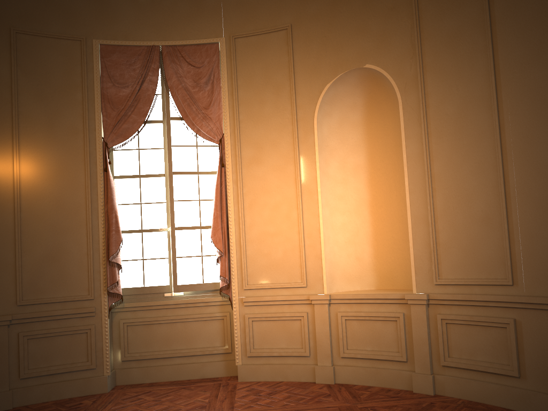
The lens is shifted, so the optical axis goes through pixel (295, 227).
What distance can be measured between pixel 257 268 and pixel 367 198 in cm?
141

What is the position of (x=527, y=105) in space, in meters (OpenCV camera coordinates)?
(1.75, -0.93, 3.59)

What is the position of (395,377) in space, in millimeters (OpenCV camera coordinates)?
(935, 1406, 4444)

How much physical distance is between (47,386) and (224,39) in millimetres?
4070

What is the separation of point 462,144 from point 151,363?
3934mm

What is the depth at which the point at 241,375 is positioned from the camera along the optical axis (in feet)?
16.5

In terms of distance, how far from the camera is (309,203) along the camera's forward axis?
4960 millimetres

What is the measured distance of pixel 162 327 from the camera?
5.29 metres

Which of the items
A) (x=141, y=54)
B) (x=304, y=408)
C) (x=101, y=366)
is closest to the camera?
(x=304, y=408)

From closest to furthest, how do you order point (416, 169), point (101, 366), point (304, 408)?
point (304, 408) < point (416, 169) < point (101, 366)

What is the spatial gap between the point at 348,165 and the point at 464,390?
2.51 m

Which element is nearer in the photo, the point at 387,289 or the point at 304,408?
the point at 304,408

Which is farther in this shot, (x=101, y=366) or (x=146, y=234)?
(x=146, y=234)

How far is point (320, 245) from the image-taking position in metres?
4.90

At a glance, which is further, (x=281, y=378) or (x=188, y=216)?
(x=188, y=216)

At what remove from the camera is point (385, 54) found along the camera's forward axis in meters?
4.59

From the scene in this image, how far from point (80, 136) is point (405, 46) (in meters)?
3.45

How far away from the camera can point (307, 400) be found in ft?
13.9

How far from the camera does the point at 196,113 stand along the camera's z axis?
5.26 m

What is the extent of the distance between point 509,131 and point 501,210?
2.02ft

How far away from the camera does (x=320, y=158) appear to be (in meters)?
4.98

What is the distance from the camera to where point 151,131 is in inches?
213

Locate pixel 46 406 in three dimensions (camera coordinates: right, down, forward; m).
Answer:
(-2.39, 1.71, 4.54)
